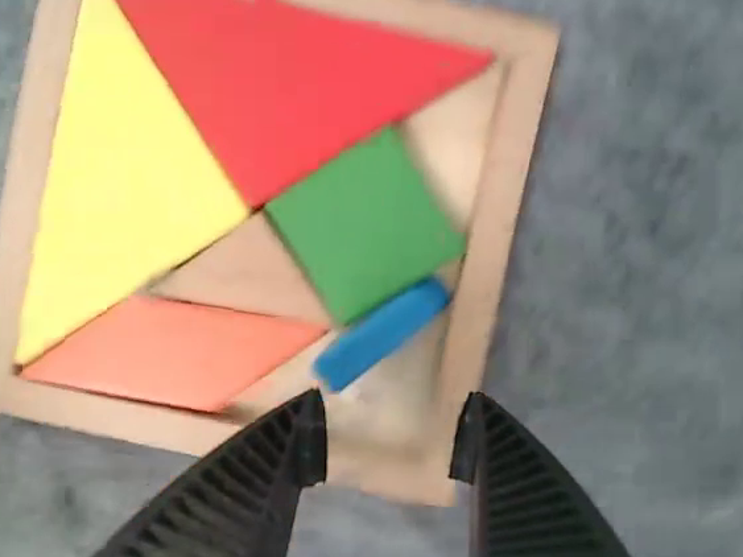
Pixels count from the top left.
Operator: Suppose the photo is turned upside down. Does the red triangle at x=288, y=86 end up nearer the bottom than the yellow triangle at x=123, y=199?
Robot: yes
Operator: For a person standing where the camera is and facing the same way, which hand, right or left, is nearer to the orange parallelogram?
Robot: left
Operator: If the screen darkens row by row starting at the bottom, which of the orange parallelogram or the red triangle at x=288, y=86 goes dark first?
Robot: the orange parallelogram
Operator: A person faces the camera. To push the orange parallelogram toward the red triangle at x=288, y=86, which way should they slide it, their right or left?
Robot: left
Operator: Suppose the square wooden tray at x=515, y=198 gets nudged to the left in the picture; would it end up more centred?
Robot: yes
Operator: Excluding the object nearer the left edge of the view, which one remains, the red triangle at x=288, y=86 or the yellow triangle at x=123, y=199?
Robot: the red triangle
